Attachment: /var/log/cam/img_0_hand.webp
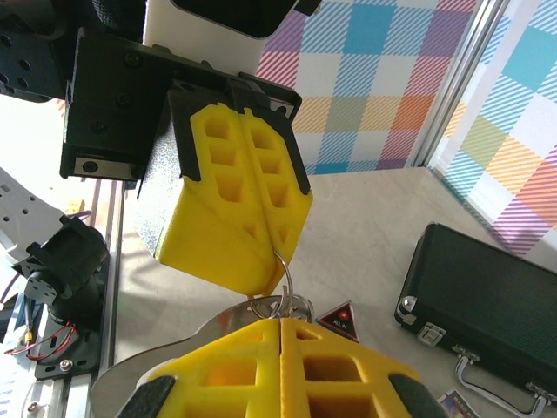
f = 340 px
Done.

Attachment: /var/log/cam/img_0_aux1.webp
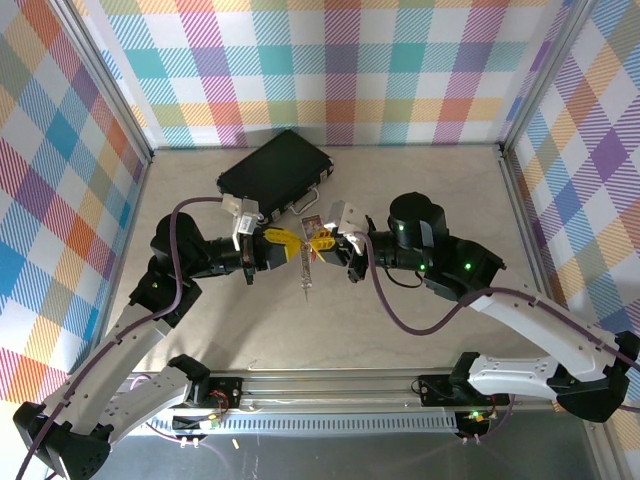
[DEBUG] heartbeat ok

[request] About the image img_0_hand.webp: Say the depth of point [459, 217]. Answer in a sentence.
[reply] The distance between the lens and point [459, 217] is 73.5 cm.
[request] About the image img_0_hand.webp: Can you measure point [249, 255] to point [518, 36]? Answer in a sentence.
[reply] Point [249, 255] and point [518, 36] are 79.1 cm apart.
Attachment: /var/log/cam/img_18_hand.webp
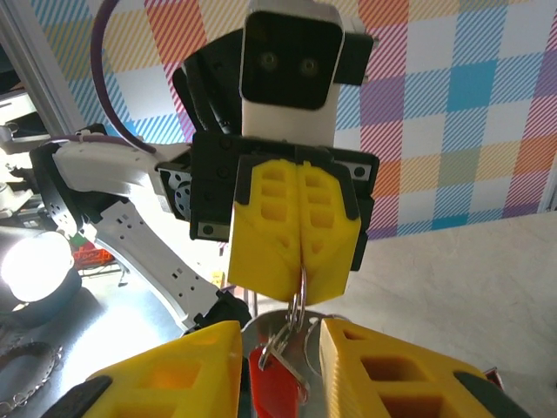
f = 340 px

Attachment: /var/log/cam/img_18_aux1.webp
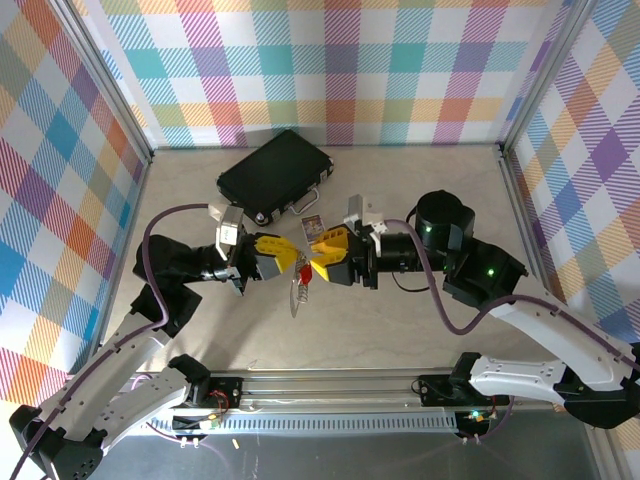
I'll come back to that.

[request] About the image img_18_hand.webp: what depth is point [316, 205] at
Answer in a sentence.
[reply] Relative to the camera, point [316, 205] sits at a depth of 13.7 cm.
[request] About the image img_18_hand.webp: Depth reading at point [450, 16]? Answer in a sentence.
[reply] The distance from the camera to point [450, 16] is 59.0 cm.
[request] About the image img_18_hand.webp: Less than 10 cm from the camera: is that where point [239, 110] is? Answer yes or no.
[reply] No.
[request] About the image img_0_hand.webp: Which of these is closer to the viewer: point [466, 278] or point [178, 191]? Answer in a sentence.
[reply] Out of point [466, 278] and point [178, 191], closest to the camera is point [178, 191].
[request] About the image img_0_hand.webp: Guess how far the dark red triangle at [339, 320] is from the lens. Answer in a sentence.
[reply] The estimated depth of the dark red triangle at [339, 320] from the camera is 50.9 cm.
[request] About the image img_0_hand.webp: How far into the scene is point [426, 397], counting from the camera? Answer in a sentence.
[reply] The distance from the camera to point [426, 397] comes out to 5.6 cm.
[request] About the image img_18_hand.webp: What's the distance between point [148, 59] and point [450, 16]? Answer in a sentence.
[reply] The Euclidean distance from point [148, 59] to point [450, 16] measures 53.3 cm.
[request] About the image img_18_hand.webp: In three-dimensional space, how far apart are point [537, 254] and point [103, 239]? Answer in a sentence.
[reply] Taking depth into account, point [537, 254] and point [103, 239] are 77.2 cm apart.
